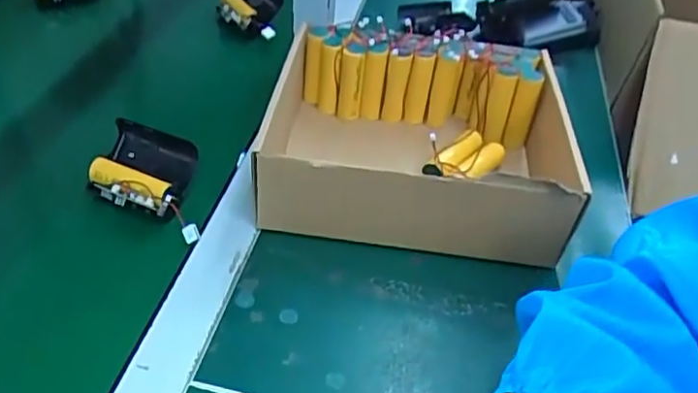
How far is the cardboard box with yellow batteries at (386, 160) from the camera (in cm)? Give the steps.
Endpoints: (253, 150), (591, 189)
Real size ≈ 29.4 cm
Apparent size = √((591 - 253)² + (189 - 150)²) = 340 px
Focal length ≈ 620 px
Distance from the camera = focal length · real size / apparent size = 620 · 29.4 / 340 = 53.6 cm
